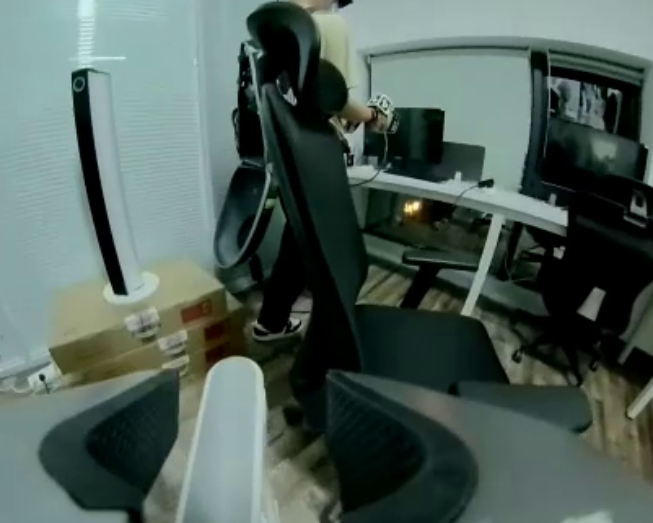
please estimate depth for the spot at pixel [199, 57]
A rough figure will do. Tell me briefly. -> Estimated at 887 millimeters.
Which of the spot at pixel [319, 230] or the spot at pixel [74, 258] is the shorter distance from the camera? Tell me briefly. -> The spot at pixel [319, 230], it seems.
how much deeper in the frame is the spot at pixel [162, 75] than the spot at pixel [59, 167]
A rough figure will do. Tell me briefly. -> Close to 214 millimeters.
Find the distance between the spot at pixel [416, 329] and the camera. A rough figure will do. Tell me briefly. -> Maybe 752 millimeters.
